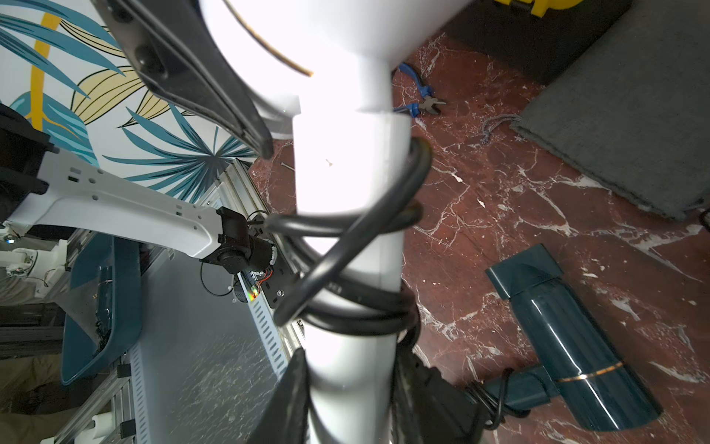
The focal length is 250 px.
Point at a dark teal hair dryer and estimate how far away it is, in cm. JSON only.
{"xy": [582, 372], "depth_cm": 22.9}
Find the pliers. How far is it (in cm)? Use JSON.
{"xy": [412, 108], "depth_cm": 45.5}
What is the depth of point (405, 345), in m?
0.10
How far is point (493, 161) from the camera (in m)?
0.38
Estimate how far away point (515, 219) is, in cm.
34.6
